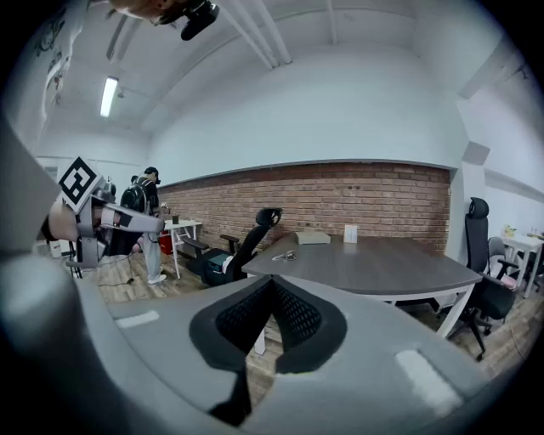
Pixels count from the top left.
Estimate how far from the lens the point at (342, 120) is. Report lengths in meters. 0.874 meters
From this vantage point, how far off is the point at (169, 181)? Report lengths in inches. 79.4 inches
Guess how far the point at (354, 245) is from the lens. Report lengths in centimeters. 82.0 centimeters
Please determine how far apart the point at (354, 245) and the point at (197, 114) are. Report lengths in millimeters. 2699 millimeters
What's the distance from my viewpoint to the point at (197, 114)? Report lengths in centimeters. 158.9 centimeters
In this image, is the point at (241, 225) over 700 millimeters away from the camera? Yes
